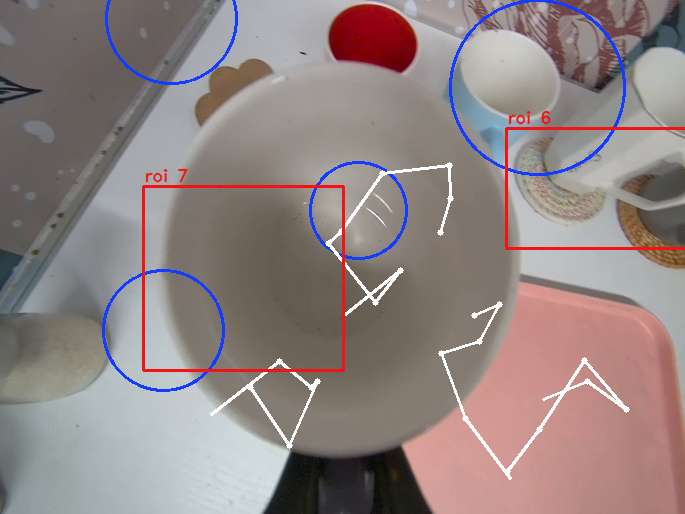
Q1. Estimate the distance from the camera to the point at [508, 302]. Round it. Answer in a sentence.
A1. The point at [508, 302] appears at a camera distance of 7 centimeters.

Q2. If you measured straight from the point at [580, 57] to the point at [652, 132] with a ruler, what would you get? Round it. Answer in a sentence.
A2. distance from the point at [580, 57] to the point at [652, 132] is roughly 24 centimeters

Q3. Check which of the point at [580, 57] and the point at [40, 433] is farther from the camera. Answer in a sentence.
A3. Given the point at [580, 57] and the point at [40, 433], the farther one from the lens is the point at [580, 57].

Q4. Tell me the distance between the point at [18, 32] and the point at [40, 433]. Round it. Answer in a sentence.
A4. The Euclidean distance from the point at [18, 32] to the point at [40, 433] measures 31 centimeters.

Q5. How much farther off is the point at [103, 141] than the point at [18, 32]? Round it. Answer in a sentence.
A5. The extra depth of the point at [103, 141] over the point at [18, 32] is 11 centimeters.

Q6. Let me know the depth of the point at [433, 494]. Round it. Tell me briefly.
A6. The point at [433, 494] sits 25 centimeters from the camera.

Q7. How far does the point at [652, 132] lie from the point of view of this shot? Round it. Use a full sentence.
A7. The distance between the camera and the point at [652, 132] comes out to 22 centimeters.

